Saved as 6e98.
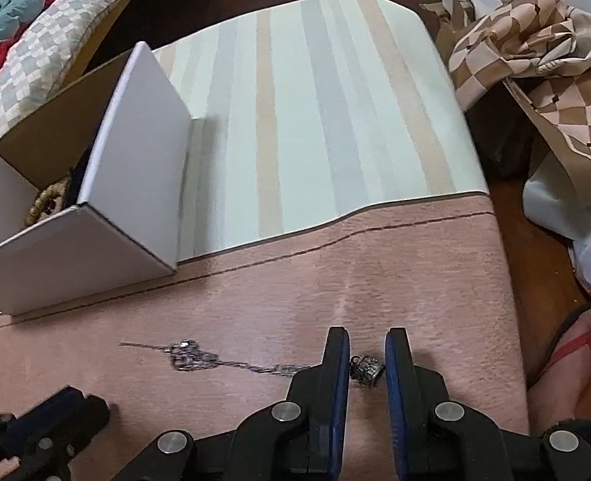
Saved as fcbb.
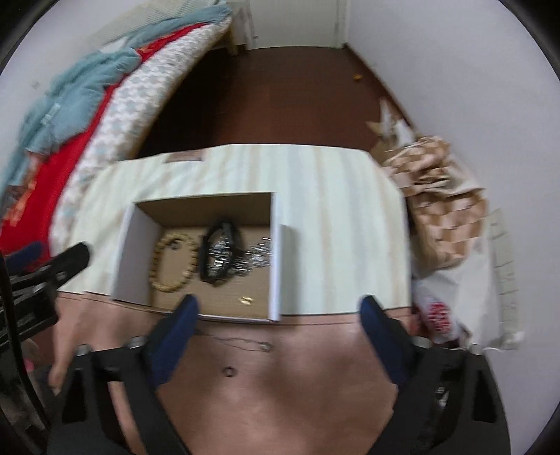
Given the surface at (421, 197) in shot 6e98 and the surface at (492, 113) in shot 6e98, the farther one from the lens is the surface at (492, 113) in shot 6e98.
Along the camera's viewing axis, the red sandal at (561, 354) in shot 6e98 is 41.0 cm out.
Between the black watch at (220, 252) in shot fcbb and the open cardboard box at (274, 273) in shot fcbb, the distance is 10.6 cm.
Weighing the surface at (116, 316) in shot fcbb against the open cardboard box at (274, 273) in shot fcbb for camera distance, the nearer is the open cardboard box at (274, 273) in shot fcbb.
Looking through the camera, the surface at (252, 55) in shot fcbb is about 143.3 cm away.
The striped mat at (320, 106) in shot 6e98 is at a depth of 21.6 cm.
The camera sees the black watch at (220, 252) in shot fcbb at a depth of 26.0 cm.
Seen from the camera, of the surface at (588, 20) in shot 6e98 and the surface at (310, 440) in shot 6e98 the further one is the surface at (588, 20) in shot 6e98.
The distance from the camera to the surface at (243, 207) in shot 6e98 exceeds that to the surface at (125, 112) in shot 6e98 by 3.1 cm.
